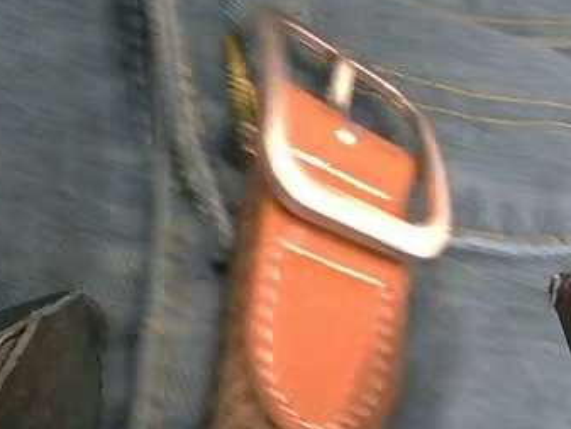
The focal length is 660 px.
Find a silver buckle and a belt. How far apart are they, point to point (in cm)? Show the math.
Silver buckle: pixel (361, 221), depth: about 12.2 cm
Belt: pixel (327, 253), depth: about 11.9 cm
Offset across the image: about 0.9 cm
Depth offset = 12.2 - 11.9 = 0.3 cm
Straight-line distance = sqrt(offset across the image^2 + depth offset^2) = sqrt(0.9^2 + 0.3^2) = 0.9 cm
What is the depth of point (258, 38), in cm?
13.9
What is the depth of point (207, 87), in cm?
13.0
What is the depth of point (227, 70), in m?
0.135
